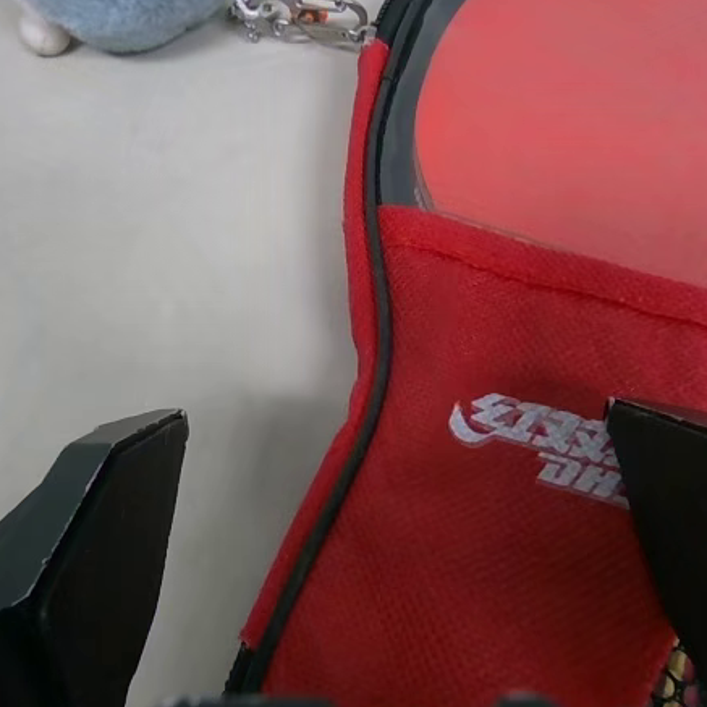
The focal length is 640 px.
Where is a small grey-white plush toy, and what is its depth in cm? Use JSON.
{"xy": [114, 7], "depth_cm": 16.2}
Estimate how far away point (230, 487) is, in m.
0.126
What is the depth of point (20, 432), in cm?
13.4
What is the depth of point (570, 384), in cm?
10.5
